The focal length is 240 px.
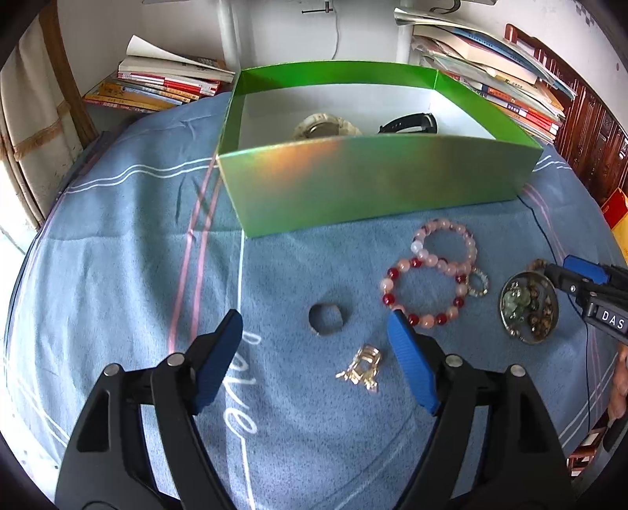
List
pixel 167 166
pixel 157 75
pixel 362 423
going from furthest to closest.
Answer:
1. pixel 157 75
2. pixel 167 166
3. pixel 362 423

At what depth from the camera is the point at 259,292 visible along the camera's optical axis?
14.9 cm

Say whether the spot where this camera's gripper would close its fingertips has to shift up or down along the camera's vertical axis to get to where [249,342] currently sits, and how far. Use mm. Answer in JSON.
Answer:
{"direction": "down", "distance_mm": 20}

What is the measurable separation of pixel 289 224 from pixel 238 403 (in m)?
0.120

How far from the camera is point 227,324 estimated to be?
0.098 meters

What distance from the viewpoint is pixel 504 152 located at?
13.4cm

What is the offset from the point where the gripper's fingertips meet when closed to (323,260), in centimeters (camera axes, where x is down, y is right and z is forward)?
(-2.7, 0.7, 3.1)

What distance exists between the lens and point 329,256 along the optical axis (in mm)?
163

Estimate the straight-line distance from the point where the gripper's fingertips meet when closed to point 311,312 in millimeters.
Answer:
12

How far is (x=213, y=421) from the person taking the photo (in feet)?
0.335

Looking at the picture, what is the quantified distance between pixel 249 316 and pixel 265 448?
0.081 m

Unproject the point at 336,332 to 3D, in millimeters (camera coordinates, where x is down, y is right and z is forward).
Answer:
(49, 13, 134)

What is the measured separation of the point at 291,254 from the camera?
0.166 metres

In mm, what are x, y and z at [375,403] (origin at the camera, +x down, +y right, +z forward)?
(85, 34, 110)

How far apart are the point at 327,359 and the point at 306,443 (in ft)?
0.169

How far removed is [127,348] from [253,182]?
14.8 cm

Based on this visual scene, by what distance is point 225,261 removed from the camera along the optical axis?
16.3 cm

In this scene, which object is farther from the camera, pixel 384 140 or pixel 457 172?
pixel 457 172

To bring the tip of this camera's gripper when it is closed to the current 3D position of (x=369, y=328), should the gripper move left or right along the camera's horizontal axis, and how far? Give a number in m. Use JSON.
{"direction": "right", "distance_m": 0.033}

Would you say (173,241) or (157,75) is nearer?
(173,241)

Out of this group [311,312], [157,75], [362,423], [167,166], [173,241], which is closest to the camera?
[362,423]

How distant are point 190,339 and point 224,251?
68 millimetres

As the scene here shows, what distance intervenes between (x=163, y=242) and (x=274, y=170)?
120 millimetres

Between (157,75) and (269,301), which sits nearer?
(269,301)

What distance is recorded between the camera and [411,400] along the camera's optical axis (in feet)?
0.356

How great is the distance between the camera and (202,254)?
0.166 metres

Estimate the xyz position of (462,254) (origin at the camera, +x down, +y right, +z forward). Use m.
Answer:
(0.004, 0.114, 0.160)
